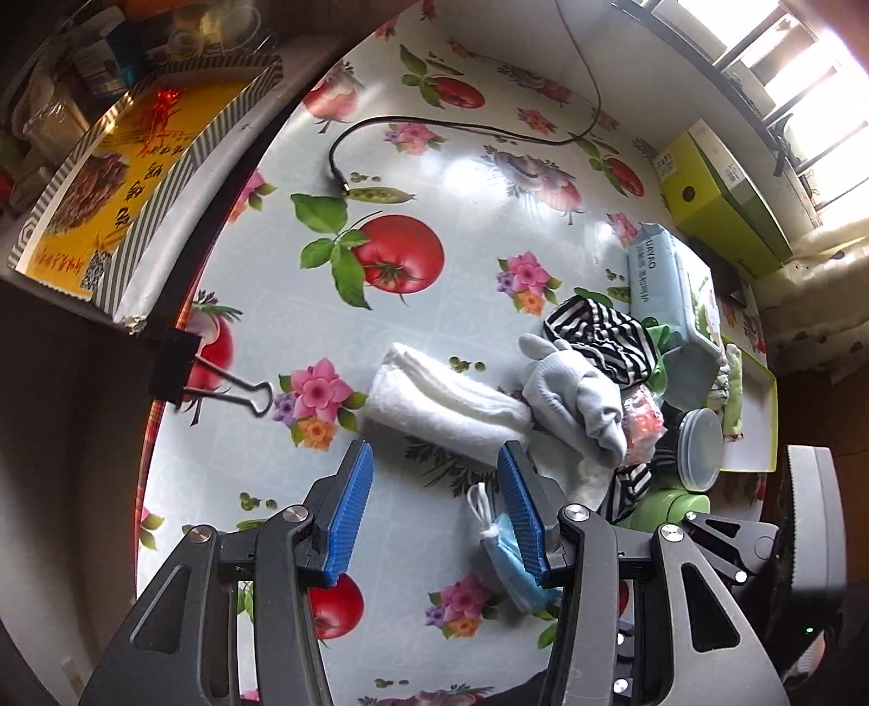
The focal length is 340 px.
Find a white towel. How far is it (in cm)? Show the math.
Pixel: (421, 398)
Endpoints: (375, 377), (527, 437)
Size in the image = √((527 - 375)² + (437 - 377)²) = 163 px
Physical size ≈ 10.2 cm
Distance = focal length × physical size / size in the image = 340 × 10.2 / 163 = 21.3 cm
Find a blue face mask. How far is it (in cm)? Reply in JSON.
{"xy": [496, 535], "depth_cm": 18.8}
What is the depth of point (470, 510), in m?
0.210
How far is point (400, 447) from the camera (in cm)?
20.8
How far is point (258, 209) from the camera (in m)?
0.211
